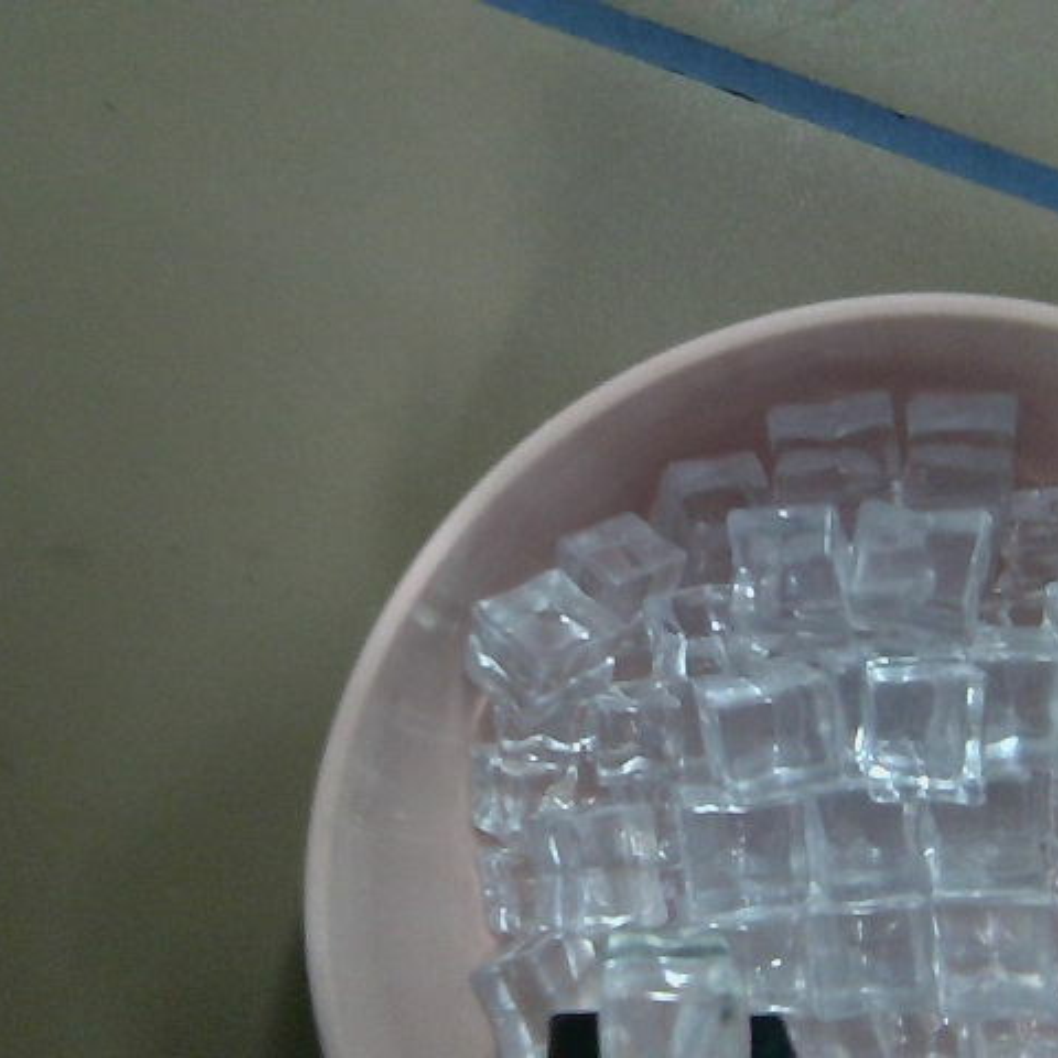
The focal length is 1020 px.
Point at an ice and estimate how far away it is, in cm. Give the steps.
Location: (922, 710)
Endpoints: (919, 660), (919, 794)
Size in the image = 794 - 660 = 134 px
Physical size: about 2.8 cm
Depth = focal length * physical size / size in the image = 1020 * 2.8 / 134 = 21.3 cm
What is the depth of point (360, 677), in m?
0.164
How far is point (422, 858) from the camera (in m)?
0.208
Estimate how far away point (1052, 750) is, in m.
0.205
